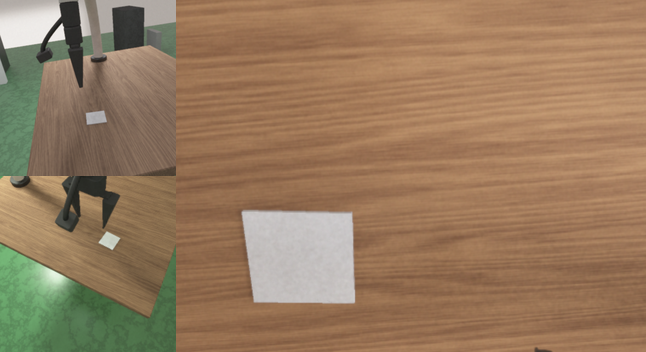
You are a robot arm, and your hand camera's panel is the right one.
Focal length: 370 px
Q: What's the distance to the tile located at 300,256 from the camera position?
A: 0.209 m
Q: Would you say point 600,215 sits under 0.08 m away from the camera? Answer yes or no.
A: No
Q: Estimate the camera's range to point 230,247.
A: 0.210 m
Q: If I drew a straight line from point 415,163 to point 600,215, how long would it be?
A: 0.107 m
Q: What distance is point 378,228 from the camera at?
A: 0.206 m
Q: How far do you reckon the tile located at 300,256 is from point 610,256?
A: 0.177 m
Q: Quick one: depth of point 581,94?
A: 0.180 m
